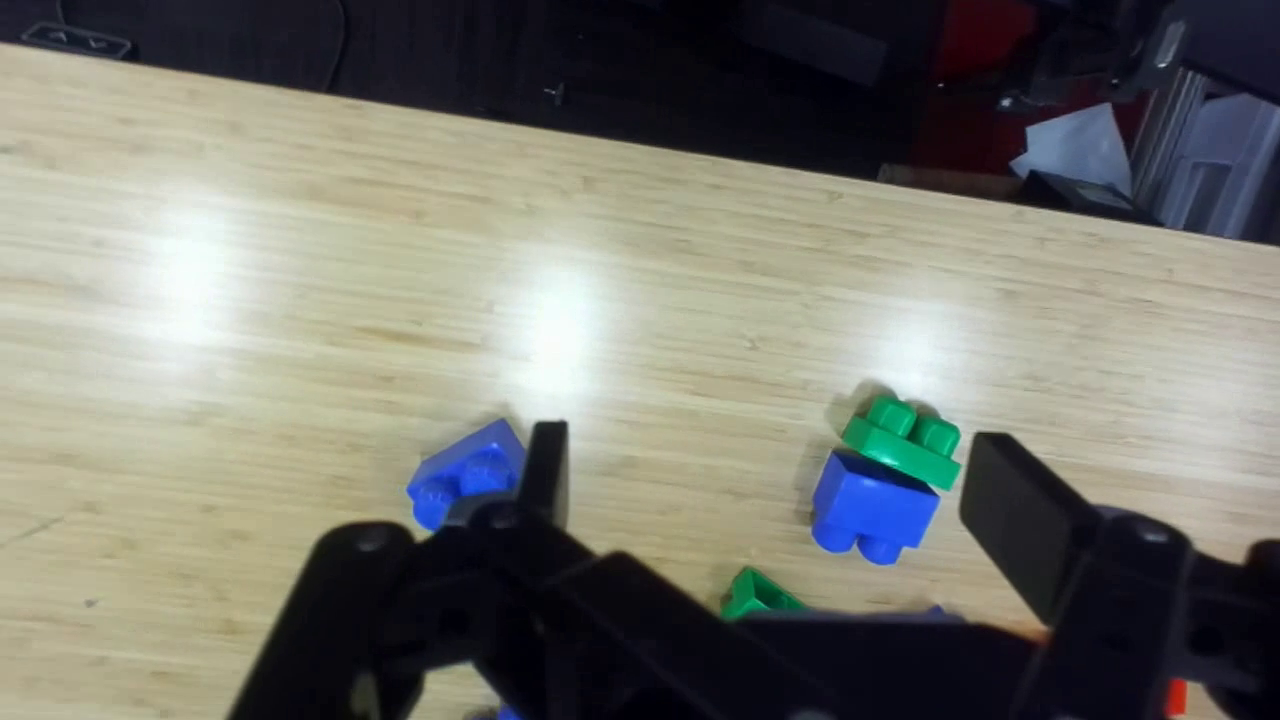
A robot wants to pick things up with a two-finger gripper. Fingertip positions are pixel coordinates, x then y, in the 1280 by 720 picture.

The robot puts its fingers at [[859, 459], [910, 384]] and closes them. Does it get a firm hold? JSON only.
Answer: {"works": false, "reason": "blocked"}

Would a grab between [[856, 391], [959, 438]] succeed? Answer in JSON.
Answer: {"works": true}

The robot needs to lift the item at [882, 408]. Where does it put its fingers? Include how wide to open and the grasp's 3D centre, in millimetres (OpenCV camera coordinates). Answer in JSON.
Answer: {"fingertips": [[839, 394], [966, 440]], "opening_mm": 88, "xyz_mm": [161, 34, 452]}

